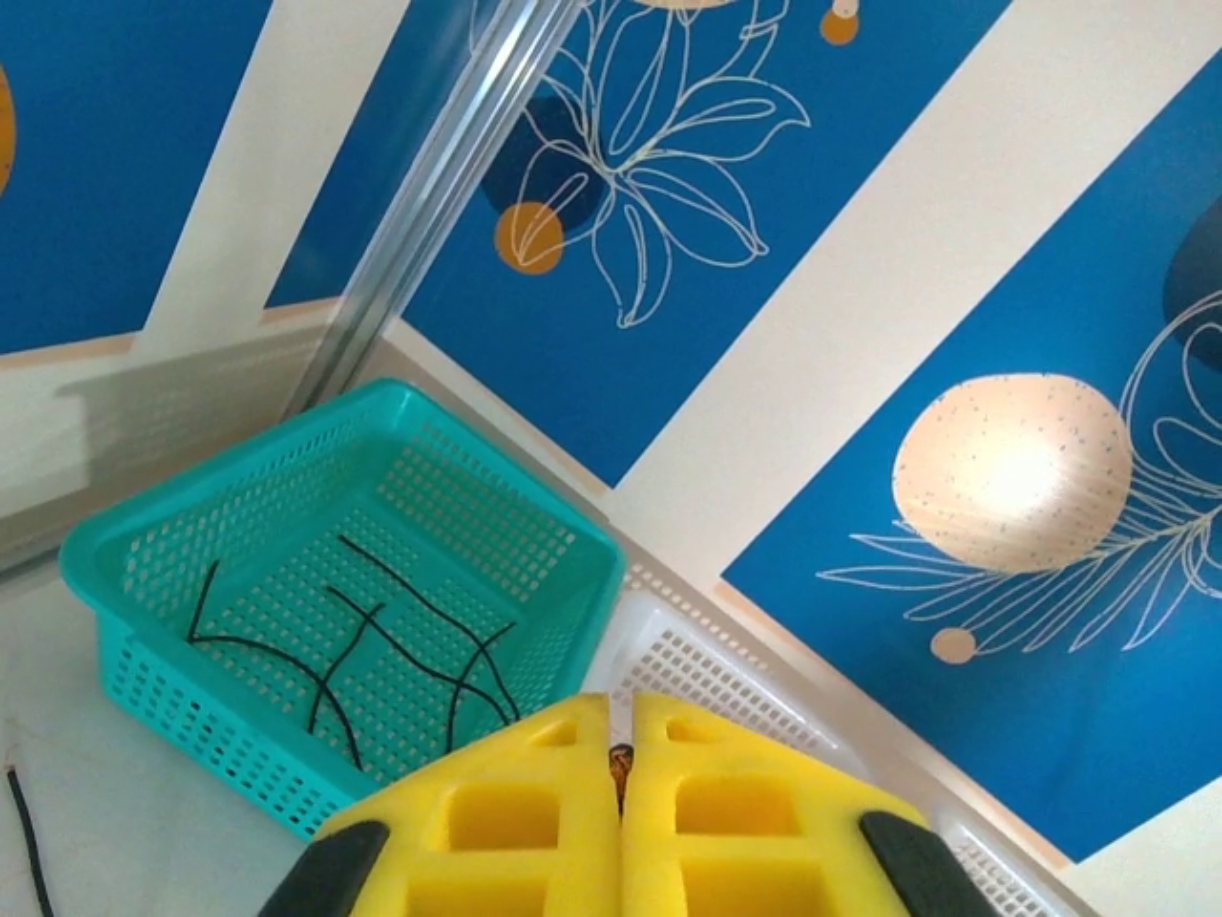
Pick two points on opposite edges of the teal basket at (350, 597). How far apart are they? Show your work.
Actual size ≈ 33.9 cm
Opposite edges: (134, 713), (546, 488)
Apparent size = √((546 − 134)² + (713 − 488)²) = 469 px
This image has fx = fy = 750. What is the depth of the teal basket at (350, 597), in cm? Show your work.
Distance = focal length × actual size / apparent size = 750 × 33.9 / 469 = 54.2 cm
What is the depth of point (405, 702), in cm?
52.0
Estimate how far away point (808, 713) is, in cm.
63.5
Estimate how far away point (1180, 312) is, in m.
0.53
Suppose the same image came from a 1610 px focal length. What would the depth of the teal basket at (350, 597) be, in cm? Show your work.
Distance = focal length × actual size / apparent size = 1610 × 33.9 / 469 = 116.4 cm
